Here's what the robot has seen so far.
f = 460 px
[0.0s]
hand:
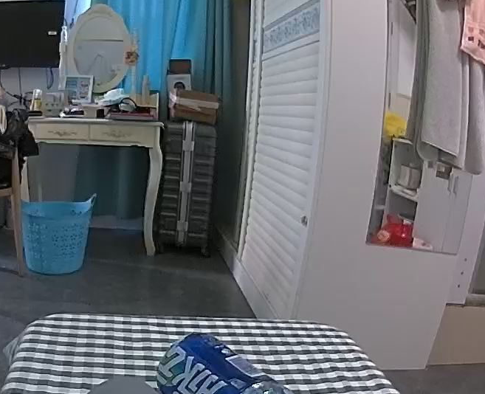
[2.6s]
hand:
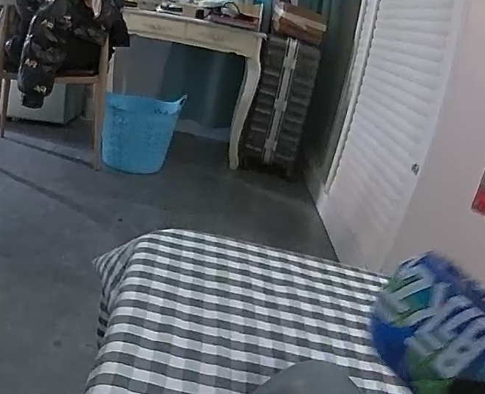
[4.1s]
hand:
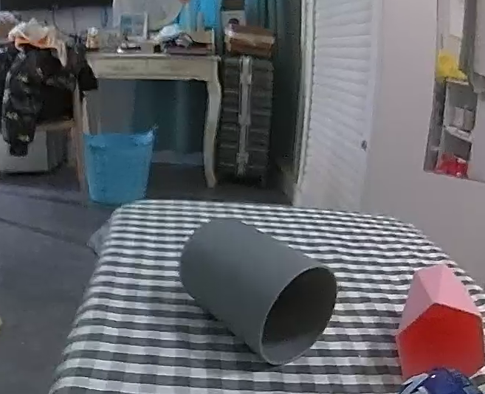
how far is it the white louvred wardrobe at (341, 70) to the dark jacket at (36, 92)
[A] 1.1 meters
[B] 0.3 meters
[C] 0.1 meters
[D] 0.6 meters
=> [A]
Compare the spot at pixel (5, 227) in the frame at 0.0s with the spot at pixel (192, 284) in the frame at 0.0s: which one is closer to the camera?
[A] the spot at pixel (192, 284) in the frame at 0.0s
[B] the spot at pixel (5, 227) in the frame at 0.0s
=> [A]
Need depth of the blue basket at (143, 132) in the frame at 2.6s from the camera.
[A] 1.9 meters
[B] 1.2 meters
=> [A]
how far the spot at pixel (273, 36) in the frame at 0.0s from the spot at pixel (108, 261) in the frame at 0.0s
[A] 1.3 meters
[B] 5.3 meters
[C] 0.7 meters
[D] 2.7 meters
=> [A]
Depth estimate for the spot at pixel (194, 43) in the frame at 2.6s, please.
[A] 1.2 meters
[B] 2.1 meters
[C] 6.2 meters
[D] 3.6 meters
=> [B]
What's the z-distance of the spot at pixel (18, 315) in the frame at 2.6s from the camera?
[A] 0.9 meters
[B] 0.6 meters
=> [A]
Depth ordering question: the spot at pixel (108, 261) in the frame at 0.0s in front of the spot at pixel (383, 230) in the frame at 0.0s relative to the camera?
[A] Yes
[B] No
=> [B]
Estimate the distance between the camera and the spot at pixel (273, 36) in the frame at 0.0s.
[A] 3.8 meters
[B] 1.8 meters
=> [B]
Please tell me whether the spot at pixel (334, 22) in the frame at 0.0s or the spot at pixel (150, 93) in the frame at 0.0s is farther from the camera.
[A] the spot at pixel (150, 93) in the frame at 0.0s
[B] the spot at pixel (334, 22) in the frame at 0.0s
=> [A]
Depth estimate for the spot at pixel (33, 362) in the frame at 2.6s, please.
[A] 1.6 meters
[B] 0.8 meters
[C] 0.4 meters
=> [B]
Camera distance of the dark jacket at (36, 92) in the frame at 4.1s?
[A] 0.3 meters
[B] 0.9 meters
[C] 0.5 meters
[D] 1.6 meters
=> [D]
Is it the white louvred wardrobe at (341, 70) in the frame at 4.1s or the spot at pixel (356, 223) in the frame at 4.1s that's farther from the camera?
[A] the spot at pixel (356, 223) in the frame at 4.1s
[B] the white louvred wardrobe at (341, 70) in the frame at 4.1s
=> [B]
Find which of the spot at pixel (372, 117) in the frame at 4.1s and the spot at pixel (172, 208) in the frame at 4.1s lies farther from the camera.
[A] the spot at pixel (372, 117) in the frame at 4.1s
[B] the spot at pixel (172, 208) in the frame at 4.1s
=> [A]
